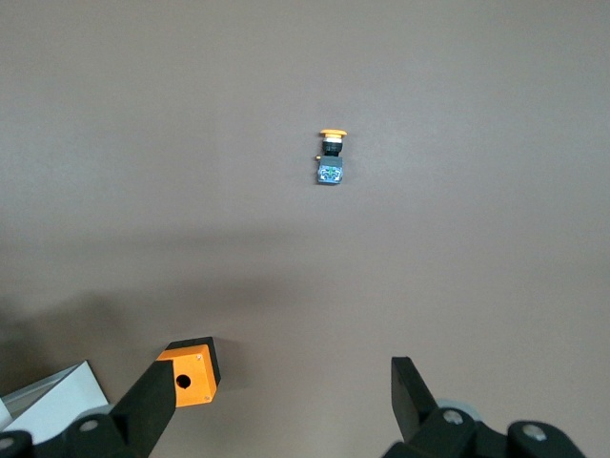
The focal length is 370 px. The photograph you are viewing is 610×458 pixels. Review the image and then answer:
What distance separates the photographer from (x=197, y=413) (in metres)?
0.610

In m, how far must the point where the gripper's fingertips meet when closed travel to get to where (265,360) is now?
0.464

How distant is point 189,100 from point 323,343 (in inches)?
16.87

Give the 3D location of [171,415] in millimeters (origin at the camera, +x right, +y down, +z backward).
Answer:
(-55, 75, -148)

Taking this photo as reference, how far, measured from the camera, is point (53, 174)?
55.6 cm

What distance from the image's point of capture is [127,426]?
11.3cm

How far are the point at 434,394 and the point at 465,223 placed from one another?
0.941 feet

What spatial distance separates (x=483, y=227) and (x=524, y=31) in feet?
0.956

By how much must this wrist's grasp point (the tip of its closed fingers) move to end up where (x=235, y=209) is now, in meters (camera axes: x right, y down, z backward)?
(-0.098, -0.092, -0.402)

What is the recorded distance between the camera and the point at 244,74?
1.767 feet

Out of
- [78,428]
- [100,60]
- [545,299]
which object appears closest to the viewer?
[78,428]

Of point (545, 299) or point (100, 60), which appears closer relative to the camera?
point (100, 60)

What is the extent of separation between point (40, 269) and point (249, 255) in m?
0.331

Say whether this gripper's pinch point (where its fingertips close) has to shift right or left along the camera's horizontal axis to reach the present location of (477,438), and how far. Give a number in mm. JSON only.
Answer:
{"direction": "right", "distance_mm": 57}

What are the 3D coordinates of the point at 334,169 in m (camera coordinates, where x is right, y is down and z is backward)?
(0.038, -0.088, -0.531)

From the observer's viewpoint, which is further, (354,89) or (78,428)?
(354,89)

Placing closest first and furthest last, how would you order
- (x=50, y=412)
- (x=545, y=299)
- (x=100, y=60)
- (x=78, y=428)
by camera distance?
(x=78, y=428), (x=50, y=412), (x=100, y=60), (x=545, y=299)

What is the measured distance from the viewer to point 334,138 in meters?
0.527

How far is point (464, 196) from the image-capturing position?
1.849 ft

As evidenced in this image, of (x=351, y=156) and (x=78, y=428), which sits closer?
(x=78, y=428)

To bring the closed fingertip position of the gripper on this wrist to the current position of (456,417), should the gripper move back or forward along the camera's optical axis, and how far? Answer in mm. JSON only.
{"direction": "back", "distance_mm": 61}

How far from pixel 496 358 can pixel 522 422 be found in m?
0.579

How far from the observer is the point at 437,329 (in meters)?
0.592

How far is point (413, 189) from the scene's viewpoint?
562 mm

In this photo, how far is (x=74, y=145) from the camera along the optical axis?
551 mm

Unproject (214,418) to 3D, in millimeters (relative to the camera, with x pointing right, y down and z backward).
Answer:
(-154, 313, -611)

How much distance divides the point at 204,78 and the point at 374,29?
0.257 metres
